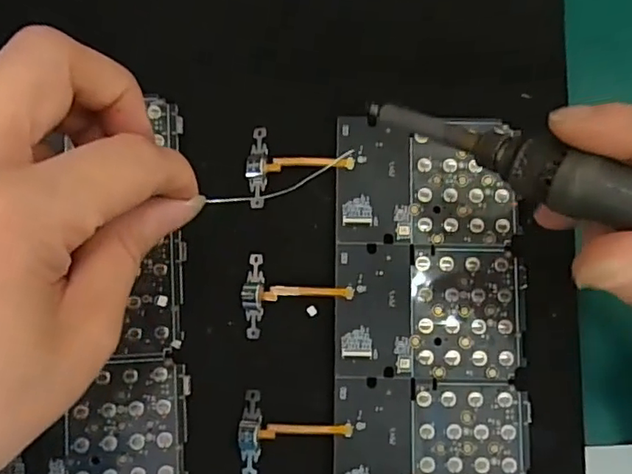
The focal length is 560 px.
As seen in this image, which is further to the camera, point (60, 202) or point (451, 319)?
point (451, 319)

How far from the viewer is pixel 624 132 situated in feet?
0.503

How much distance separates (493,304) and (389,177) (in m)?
0.070

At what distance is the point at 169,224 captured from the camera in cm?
18.3

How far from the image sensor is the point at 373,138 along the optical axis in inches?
9.59

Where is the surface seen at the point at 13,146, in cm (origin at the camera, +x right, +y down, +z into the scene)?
(-7.5, -2.3, 14.0)

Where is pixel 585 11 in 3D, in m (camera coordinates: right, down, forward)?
(0.247, -0.206, 0.514)

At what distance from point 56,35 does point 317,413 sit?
0.547 ft

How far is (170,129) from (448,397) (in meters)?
0.163

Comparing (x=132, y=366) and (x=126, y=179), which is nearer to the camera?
(x=126, y=179)

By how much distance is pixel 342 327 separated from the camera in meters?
0.235

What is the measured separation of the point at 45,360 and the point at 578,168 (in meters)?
0.154

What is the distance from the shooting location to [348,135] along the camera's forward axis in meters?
0.244

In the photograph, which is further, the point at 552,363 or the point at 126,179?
the point at 552,363

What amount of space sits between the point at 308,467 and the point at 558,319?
0.404 feet

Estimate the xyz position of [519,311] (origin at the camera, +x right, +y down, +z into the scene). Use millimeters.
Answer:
(86, 32, 238)

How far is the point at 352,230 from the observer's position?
24.0 centimetres

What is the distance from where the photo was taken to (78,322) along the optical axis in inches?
5.96

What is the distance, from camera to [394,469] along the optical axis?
0.228m

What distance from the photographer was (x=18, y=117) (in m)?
0.140

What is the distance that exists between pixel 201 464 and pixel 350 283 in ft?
0.316
